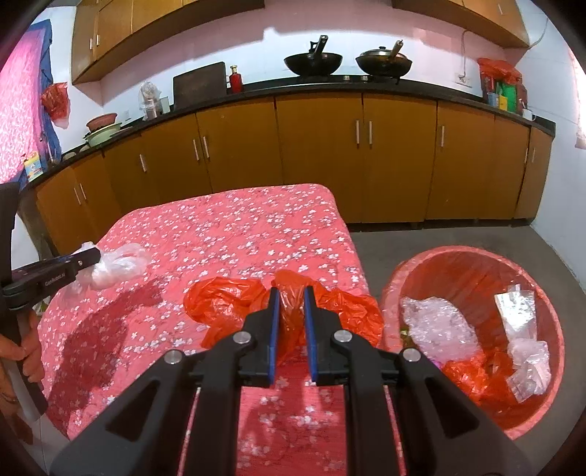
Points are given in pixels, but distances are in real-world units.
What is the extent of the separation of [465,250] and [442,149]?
0.902 meters

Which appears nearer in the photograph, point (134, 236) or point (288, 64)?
point (134, 236)

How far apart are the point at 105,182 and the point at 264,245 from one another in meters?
1.420

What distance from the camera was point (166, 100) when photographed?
3.839ft

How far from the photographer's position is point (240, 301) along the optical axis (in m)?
0.131

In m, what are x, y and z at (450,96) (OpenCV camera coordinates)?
(0.745, -0.672, 0.695)

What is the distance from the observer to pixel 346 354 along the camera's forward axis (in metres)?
0.071

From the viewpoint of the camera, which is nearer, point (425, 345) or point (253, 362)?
point (253, 362)

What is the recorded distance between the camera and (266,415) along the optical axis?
0.132m

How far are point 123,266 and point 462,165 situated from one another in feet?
4.425

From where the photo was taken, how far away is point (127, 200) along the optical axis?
1.171 meters

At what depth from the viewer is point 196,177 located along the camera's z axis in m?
1.063

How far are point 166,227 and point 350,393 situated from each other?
45.3 centimetres

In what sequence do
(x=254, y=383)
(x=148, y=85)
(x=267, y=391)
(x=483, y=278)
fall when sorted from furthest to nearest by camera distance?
1. (x=148, y=85)
2. (x=483, y=278)
3. (x=267, y=391)
4. (x=254, y=383)

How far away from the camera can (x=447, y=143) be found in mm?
840

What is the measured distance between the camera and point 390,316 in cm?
19.3

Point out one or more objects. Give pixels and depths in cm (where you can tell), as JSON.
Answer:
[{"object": "clear bag", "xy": [117, 266]}, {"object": "red bin", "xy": [403, 278], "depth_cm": 23.1}, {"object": "red bottle", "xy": [235, 79], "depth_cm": 114.9}, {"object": "crumpled orange plastic bag", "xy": [220, 304], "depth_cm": 13.0}]

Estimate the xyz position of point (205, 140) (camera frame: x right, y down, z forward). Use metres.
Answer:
(-0.415, -0.476, 0.950)
